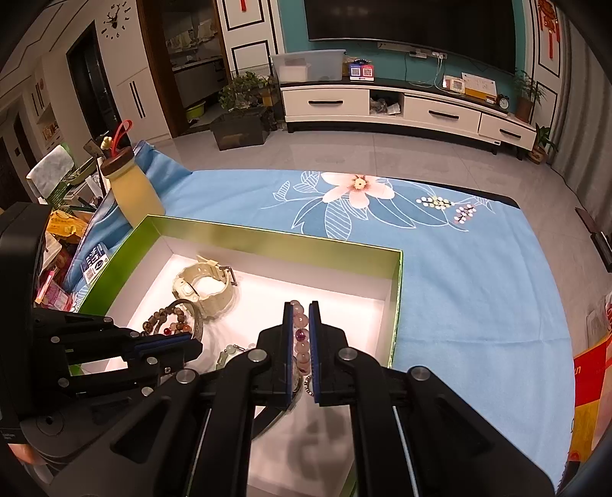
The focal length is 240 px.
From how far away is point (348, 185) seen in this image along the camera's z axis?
0.344 metres

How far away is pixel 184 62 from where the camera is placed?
2.386 metres

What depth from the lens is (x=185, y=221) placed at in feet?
0.720

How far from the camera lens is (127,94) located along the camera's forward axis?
1.690 metres

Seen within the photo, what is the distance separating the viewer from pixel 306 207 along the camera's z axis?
0.324m

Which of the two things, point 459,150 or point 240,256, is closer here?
point 240,256

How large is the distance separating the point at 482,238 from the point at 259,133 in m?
1.591

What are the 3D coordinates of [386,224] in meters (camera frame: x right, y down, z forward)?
(0.107, -0.031, 0.285)

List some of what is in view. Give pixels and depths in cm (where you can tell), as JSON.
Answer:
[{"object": "pink bead bracelet", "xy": [300, 337]}, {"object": "box", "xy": [275, 237], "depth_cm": 19.2}, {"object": "blue floral cloth", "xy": [459, 267], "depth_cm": 22.7}]

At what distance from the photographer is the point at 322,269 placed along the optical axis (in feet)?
0.669

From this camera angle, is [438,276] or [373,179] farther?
[373,179]

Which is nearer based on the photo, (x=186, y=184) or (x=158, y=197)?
(x=158, y=197)

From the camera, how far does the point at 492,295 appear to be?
0.195m

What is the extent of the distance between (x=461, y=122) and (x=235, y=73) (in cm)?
182.2

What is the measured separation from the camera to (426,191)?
0.318 metres

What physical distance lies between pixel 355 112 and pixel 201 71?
2.466 metres

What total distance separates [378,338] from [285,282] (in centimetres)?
10.8

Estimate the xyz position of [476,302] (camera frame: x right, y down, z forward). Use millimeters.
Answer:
(184, 57, 195)
